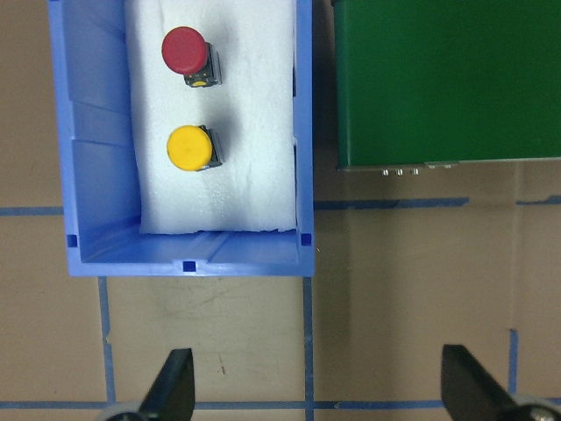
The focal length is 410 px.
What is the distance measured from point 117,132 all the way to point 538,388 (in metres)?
0.553

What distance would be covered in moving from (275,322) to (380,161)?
0.741 ft

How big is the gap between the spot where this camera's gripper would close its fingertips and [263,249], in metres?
0.216

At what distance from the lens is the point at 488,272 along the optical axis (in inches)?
18.35

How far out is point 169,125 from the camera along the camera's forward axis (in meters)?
0.423

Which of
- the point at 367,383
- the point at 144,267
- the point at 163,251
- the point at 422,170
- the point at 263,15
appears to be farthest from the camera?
the point at 367,383

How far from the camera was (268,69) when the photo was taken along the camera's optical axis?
415 mm

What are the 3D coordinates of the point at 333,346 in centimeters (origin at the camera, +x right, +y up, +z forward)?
(6.0, -15.9, 48.1)

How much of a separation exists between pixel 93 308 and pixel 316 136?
33.0cm

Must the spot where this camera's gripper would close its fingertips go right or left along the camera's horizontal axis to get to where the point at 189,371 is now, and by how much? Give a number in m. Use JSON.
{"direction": "left", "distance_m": 0.045}

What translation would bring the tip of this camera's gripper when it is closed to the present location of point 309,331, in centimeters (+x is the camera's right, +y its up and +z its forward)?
(1.9, -8.3, 31.9)

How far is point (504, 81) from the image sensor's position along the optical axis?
0.374 meters

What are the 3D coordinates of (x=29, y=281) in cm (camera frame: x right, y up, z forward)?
(-30.0, -8.2, 47.9)

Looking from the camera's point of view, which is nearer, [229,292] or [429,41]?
[429,41]

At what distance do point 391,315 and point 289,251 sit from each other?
186mm

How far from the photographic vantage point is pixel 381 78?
0.374 metres

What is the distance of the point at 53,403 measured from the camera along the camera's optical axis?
0.497 m

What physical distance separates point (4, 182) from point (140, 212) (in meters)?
0.169

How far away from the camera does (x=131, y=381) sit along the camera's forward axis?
49.2 centimetres

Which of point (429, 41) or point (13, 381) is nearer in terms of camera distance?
point (429, 41)

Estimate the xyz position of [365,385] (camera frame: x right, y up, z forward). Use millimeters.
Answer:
(98, -207, 486)

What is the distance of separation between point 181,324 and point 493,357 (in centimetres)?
37.0

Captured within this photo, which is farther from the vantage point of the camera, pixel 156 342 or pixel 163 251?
pixel 156 342

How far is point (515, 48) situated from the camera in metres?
0.371

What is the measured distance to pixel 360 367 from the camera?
0.483m

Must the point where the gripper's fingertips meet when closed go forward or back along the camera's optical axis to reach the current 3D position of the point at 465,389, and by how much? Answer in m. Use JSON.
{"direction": "back", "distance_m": 0.034}

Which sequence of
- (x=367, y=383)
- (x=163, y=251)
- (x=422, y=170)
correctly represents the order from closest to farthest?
(x=163, y=251) < (x=422, y=170) < (x=367, y=383)
